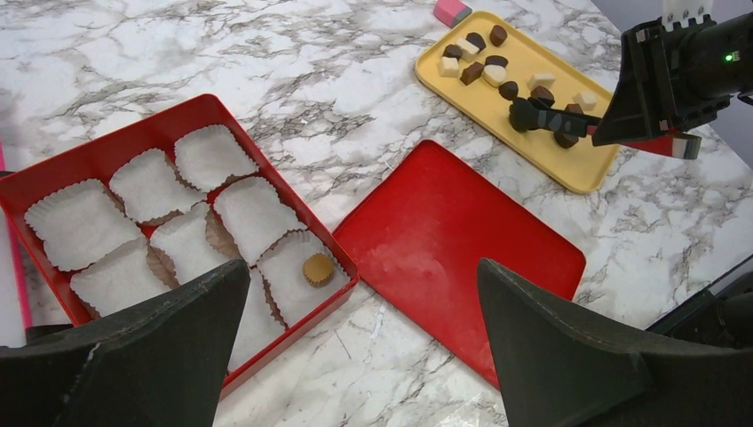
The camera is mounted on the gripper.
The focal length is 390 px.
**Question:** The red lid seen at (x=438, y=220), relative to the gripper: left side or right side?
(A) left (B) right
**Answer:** (B) right

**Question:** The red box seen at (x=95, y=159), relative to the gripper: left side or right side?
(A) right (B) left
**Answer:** (B) left

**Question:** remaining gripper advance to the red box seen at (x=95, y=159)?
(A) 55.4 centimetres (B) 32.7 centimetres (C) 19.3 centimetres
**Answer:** (C) 19.3 centimetres

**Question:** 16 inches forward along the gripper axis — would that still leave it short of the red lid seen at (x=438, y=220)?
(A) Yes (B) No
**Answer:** (B) No

